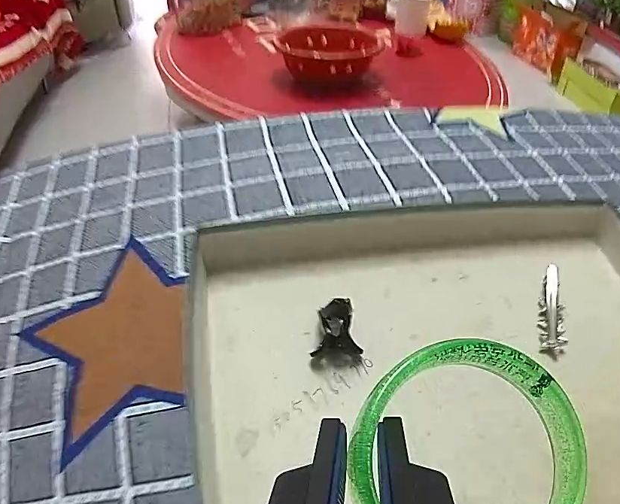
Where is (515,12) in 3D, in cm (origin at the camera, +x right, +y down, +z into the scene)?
(104.0, -132.4, 207.6)

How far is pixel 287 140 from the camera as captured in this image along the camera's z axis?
1.318 feet

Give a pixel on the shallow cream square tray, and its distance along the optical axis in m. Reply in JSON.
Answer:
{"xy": [396, 242], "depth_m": 0.290}

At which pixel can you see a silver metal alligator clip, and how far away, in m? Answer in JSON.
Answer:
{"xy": [552, 310], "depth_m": 0.252}

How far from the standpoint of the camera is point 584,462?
111 mm

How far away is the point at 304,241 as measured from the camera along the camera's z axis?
279 millimetres

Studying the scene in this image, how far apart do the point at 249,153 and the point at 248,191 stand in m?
0.06

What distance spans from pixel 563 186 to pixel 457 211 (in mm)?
155

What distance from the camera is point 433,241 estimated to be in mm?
293

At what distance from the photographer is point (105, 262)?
11.68 inches

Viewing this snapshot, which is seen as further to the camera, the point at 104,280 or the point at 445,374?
the point at 104,280

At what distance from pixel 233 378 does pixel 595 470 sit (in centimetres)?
19.6

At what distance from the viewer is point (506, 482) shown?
18.5 centimetres

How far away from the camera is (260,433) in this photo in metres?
0.21

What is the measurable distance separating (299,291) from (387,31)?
2.970 feet

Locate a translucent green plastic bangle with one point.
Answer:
(539, 393)

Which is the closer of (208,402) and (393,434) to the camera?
(393,434)

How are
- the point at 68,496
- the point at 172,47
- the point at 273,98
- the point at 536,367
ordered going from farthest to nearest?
the point at 172,47 > the point at 273,98 > the point at 68,496 > the point at 536,367

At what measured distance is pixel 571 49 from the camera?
1.85 meters

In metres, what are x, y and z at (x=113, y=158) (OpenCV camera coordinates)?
(-0.177, -0.087, 0.387)
